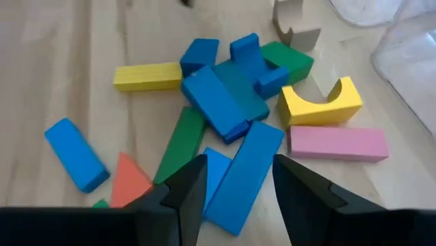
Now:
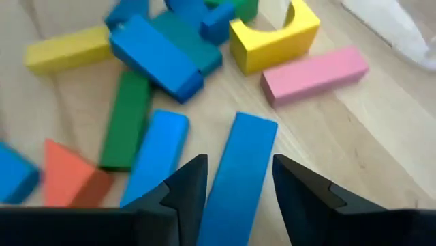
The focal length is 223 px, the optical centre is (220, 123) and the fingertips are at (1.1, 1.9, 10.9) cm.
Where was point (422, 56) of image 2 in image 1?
out of view
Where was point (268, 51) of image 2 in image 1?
[309, 117]
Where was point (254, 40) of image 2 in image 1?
[299, 108]
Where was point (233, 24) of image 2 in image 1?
[284, 89]
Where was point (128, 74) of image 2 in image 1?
[188, 109]
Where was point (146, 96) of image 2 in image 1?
[200, 132]
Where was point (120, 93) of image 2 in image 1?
[180, 125]
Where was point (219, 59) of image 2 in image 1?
[266, 114]
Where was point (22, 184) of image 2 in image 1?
[95, 179]
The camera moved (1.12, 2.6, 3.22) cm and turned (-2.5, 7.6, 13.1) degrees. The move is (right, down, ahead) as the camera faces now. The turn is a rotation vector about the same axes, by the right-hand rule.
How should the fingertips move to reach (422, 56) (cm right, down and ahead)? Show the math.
Match in image 1: out of view, so can't triangulate
Depth by eye ≈ 17.8 cm
Right of the camera ≈ 16.4 cm
Down from the camera ≈ -5.5 cm
From the fingertips = (right, down, depth) - fingertips = (16.4, -5.5, 17.8) - (1.1, 1.9, 10.9) = (15.3, -7.4, 6.9) cm
Between the fingers? no
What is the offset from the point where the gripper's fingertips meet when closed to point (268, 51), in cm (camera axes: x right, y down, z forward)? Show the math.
Match in image 1: (309, 117)
Lens distortion: small
Without the rotation = (309, 117) rotated by (2.5, -7.6, -13.1) degrees = (272, 92)
Shift in y = 92 - 51 = 41 px
Pixels from centre = 92 - 123 = -31 px
Depth = (focal length * move down - pixels from centre * move ahead) / shift = (223 * 2.6 - (-31) * 3.22) / 41 = (579.8 - (-99.82)) / 41 = 679.62 / 41 = 16.6 cm
Right of the camera = (x - centre x) * depth / focal length = (268 - 220) * 16.6 / 223 = 3.6 cm
Down from the camera = (y - centre y) * depth / focal length = (51 - 123) * 16.6 / 223 = -5.4 cm
From the fingertips = (right, down, depth) - fingertips = (3.6, -5.4, 16.6) - (1.1, 1.9, 10.9) = (2.5, -7.3, 5.7) cm
Between the fingers? no
